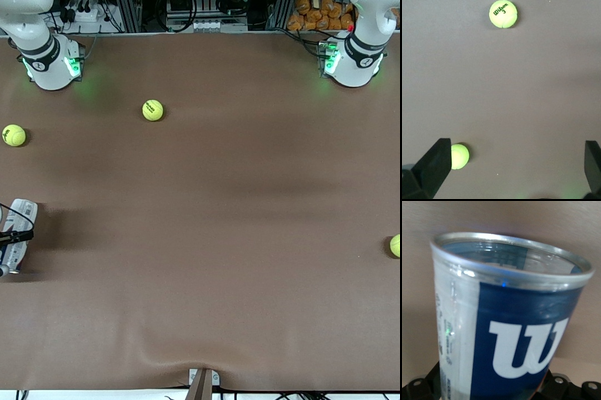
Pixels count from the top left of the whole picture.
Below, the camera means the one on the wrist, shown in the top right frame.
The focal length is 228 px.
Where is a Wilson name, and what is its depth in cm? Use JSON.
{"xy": [503, 14], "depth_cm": 53.5}
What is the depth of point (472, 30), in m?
0.604
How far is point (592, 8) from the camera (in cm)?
59.1
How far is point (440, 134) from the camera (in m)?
0.664
